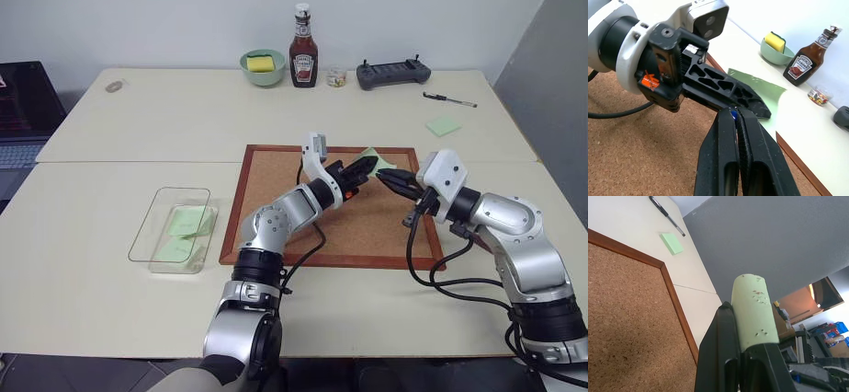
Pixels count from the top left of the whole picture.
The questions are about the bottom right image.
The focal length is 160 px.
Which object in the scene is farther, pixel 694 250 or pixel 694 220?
pixel 694 220

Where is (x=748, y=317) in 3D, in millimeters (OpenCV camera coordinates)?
(14, 10, 73)

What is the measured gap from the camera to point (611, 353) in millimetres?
135

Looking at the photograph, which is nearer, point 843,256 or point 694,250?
point 694,250

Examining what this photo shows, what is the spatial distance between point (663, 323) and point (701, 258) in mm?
549

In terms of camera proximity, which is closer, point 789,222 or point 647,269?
point 647,269

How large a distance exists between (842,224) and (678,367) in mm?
782

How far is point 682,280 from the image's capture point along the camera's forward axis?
36.3cm

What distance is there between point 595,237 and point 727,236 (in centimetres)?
57.2

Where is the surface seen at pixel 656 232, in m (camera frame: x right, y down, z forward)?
(-0.143, -0.144, 0.361)

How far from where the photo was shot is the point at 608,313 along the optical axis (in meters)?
0.151

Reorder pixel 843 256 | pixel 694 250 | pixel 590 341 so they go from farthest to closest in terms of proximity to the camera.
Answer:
pixel 843 256 → pixel 694 250 → pixel 590 341

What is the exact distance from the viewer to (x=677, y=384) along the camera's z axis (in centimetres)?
18.4

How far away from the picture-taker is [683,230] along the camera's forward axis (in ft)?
1.931

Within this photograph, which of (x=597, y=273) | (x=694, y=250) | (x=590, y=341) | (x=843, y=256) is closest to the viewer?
(x=590, y=341)

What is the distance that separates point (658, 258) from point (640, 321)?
0.532 ft

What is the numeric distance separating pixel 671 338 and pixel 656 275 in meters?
0.108

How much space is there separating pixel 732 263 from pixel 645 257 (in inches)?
19.06

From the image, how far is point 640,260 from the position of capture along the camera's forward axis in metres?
0.237

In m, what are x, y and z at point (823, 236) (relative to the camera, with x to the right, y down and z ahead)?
(0.431, -0.243, 0.642)

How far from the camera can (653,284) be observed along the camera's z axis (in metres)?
0.239

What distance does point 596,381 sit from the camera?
0.116 m

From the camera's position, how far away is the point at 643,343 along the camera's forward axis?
169 mm
